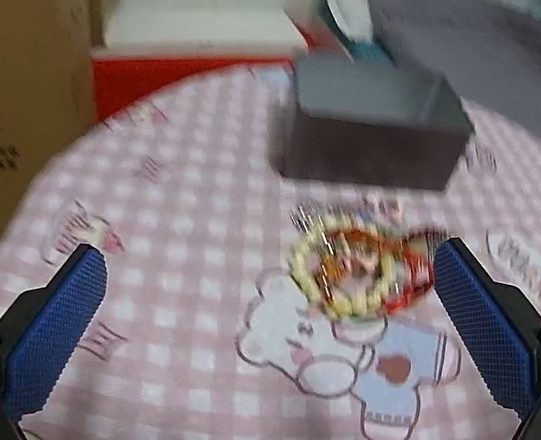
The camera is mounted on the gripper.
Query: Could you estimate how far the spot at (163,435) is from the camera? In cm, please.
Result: Roughly 18.0 centimeters.
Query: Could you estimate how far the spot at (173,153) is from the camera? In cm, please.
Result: Roughly 31.8 centimeters.
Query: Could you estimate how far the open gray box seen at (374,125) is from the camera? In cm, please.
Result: Roughly 27.5 centimeters.
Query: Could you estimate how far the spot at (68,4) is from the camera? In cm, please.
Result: Roughly 68.0 centimeters.
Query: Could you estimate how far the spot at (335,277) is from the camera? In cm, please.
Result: Roughly 26.0 centimeters.
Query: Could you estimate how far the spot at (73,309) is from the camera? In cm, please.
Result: Roughly 9.6 centimeters.
